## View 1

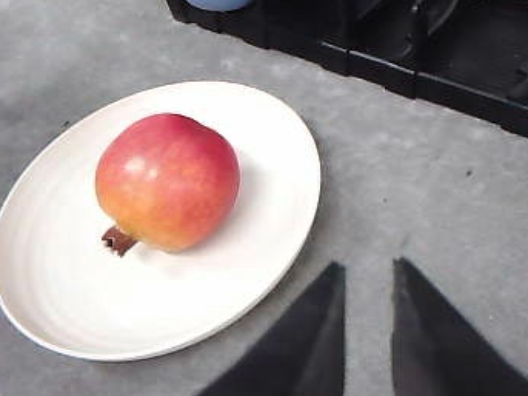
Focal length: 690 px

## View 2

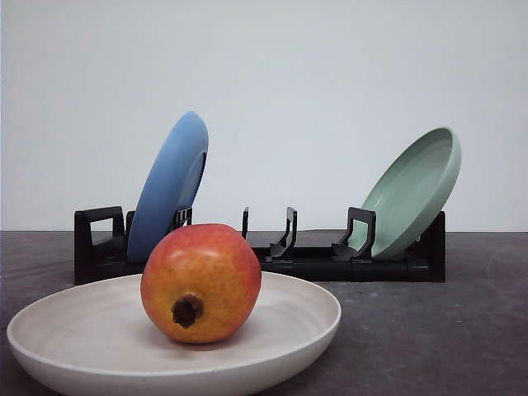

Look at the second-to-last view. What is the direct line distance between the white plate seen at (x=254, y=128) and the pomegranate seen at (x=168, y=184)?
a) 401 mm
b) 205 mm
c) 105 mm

c

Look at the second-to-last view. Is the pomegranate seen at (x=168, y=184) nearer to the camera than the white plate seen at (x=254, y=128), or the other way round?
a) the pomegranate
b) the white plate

a

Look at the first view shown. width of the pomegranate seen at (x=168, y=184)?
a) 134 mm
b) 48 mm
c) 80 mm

c

